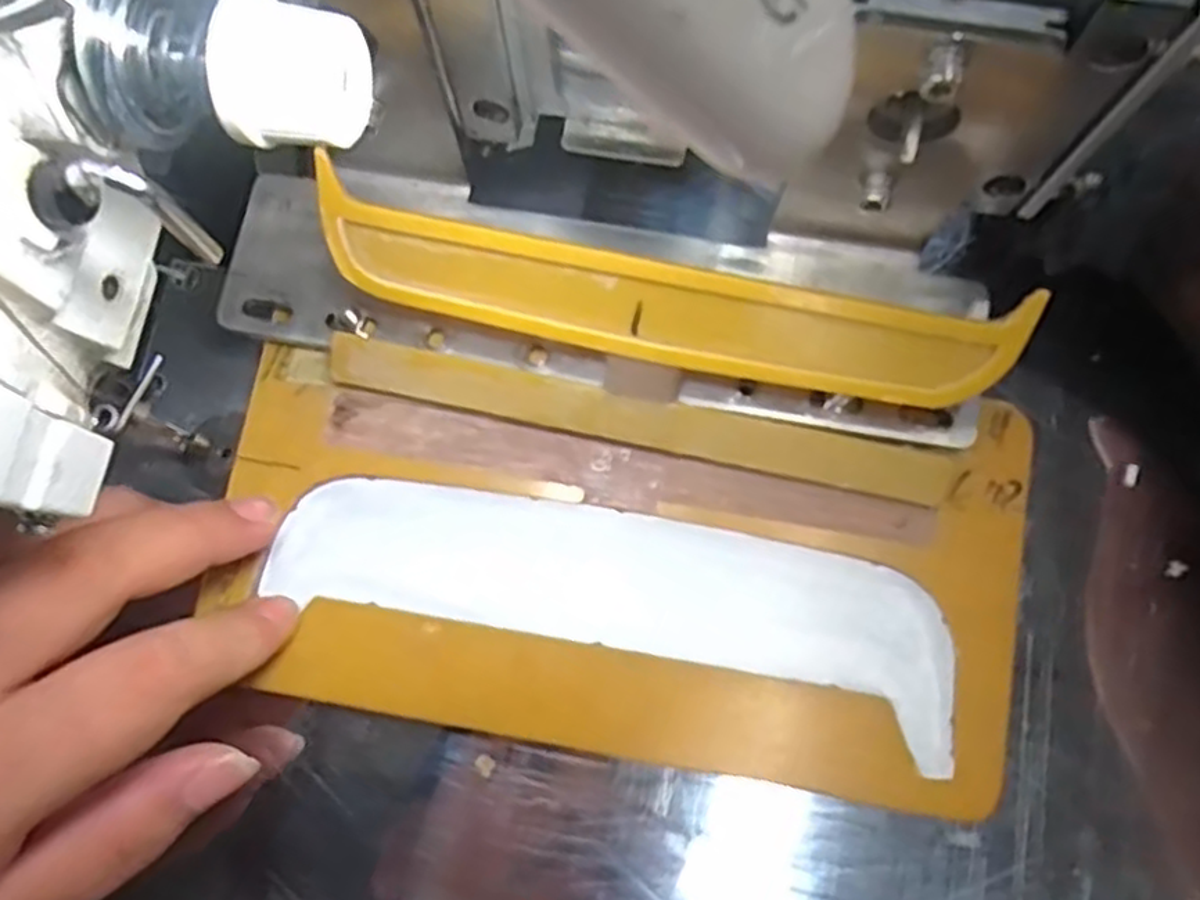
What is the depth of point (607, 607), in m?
0.241
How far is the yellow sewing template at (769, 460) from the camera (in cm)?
23.3
